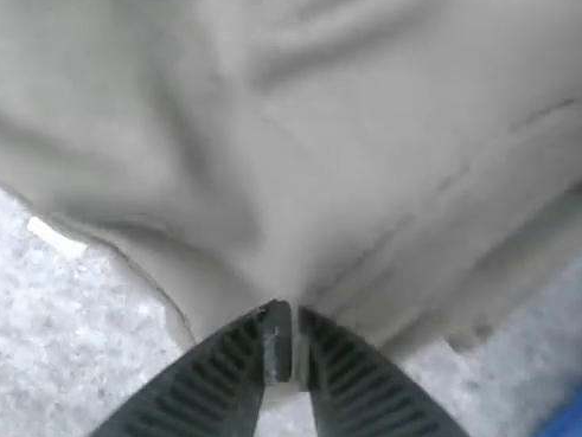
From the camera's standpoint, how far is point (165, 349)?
0.165 metres

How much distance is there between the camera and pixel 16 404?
0.561 feet

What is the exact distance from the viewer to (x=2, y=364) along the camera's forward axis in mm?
166

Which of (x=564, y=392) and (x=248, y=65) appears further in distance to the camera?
(x=564, y=392)

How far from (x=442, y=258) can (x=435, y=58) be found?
2.20 inches

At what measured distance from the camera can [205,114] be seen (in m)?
0.145

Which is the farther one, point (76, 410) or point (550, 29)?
point (76, 410)

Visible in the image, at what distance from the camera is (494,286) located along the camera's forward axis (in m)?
0.156

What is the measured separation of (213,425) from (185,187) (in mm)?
69

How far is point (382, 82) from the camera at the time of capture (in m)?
0.142

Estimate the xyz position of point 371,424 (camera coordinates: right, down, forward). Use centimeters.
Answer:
(1.5, 3.9, 10.2)

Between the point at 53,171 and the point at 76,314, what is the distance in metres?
0.043

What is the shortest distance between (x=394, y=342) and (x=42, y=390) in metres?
0.109

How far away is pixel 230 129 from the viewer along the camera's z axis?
14.6 cm

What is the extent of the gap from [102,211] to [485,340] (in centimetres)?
12.0

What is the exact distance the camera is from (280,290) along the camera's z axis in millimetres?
157

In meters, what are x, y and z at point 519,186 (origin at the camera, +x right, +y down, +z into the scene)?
(0.064, -0.009, 0.149)

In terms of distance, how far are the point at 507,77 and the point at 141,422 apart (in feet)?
0.395

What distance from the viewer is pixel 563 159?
0.147 metres

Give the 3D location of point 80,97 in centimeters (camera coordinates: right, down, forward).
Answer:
(-5.5, -3.1, 14.3)
